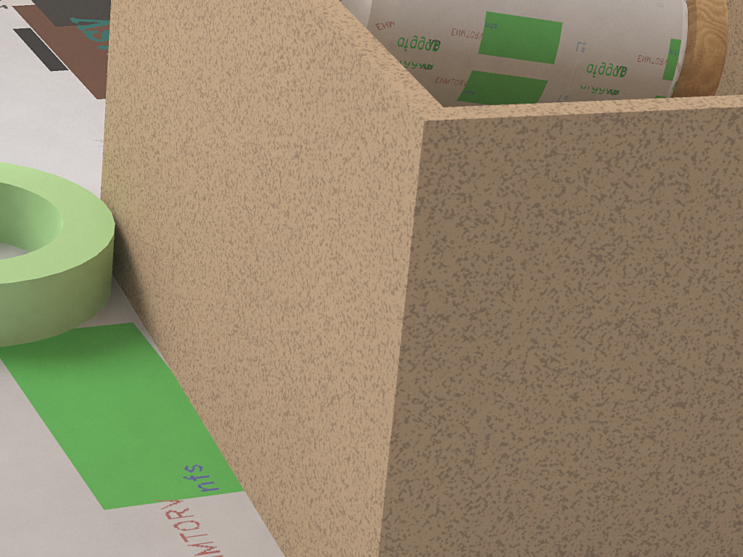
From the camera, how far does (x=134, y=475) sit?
0.866 meters

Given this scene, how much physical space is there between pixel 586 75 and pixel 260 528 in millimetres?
173

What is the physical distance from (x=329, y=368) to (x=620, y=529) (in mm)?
94

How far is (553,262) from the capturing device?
0.728 meters

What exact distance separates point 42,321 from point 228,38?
147mm

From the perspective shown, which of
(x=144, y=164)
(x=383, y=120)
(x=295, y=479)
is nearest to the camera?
(x=383, y=120)

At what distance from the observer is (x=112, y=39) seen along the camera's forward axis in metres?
0.983

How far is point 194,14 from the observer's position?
884mm

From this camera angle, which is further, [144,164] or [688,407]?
[144,164]

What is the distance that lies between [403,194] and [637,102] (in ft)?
0.220

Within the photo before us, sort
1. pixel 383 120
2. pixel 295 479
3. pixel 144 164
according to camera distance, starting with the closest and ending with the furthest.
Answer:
pixel 383 120 → pixel 295 479 → pixel 144 164

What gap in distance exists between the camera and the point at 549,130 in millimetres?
711

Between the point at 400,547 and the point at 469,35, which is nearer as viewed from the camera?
the point at 400,547

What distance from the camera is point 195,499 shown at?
0.855 metres

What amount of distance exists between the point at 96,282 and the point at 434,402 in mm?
257

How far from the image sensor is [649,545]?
0.780m

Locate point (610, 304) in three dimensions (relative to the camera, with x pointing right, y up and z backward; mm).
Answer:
(64, -7, -740)

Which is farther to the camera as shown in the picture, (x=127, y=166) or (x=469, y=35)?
(x=127, y=166)

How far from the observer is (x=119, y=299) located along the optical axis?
0.983 meters

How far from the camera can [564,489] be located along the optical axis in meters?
0.761

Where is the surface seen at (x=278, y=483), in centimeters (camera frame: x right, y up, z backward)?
(-2.8, -6.2, -82.9)

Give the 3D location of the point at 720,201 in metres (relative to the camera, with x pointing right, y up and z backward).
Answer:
(0.094, 0.021, -0.738)

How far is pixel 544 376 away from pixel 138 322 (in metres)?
0.259
